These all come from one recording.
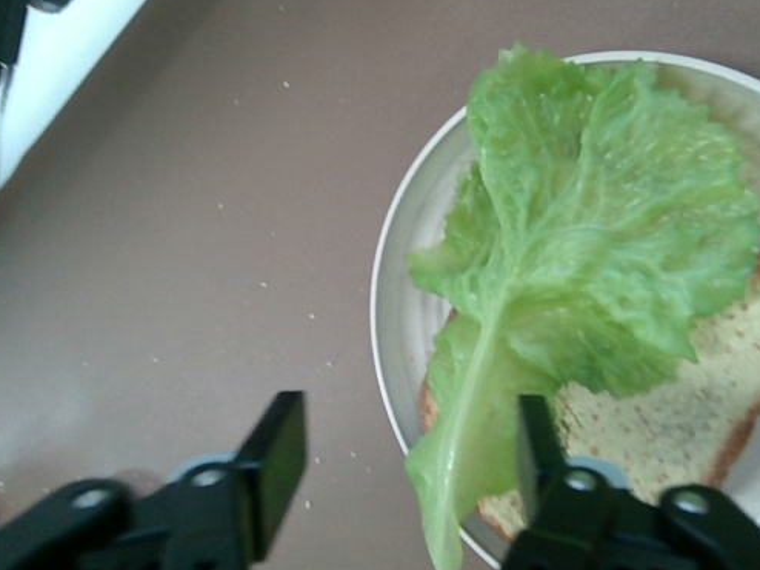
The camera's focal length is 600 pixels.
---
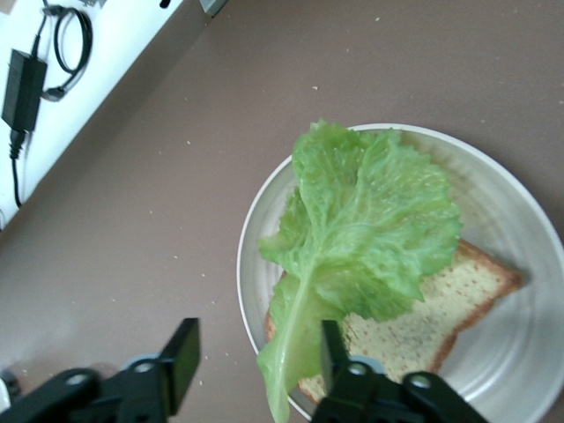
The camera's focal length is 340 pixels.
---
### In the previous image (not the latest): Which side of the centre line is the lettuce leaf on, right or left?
right

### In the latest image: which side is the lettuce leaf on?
right

